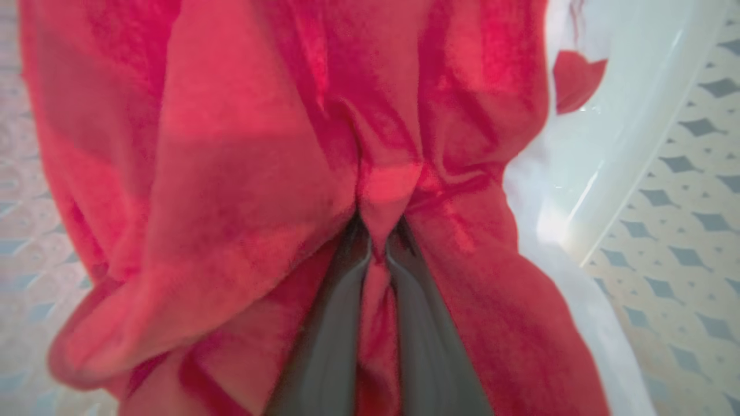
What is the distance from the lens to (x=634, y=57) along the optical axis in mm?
102

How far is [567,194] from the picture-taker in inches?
4.76

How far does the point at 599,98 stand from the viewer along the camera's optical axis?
0.357ft

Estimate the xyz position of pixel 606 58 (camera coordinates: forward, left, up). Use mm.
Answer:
(103, -90, 54)

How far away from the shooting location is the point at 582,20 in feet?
0.316

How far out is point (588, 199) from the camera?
0.396 feet

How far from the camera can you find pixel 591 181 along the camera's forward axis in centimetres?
11.8

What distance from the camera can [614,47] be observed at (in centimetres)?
10.2

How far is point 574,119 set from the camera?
11.1cm

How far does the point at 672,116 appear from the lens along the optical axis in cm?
10.1
